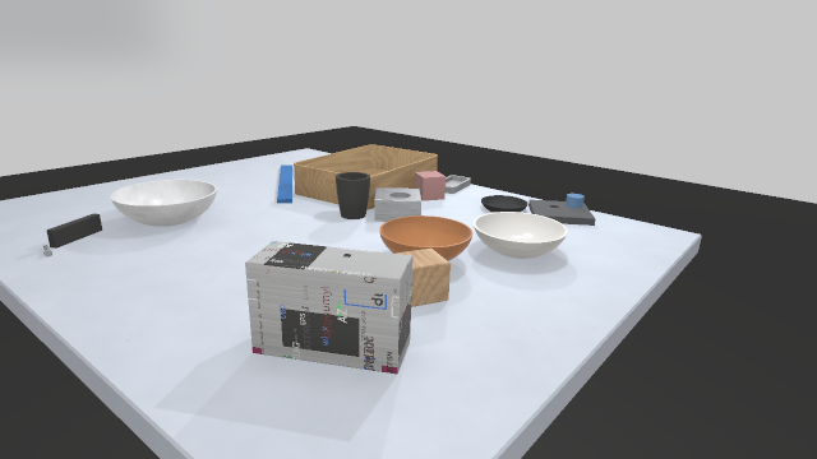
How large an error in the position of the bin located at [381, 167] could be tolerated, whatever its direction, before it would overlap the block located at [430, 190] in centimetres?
1

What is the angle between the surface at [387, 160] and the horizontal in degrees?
90

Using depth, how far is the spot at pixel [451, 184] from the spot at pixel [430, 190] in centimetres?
11

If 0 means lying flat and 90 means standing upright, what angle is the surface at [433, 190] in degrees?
90

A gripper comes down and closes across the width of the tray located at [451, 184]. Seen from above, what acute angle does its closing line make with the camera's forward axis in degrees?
61

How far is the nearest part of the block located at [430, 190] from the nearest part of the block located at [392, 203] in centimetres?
4

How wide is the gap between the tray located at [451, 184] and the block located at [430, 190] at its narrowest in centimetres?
1

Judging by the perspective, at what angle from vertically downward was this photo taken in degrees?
70

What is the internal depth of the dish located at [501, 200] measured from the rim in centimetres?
1

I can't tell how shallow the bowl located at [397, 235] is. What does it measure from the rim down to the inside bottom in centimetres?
3

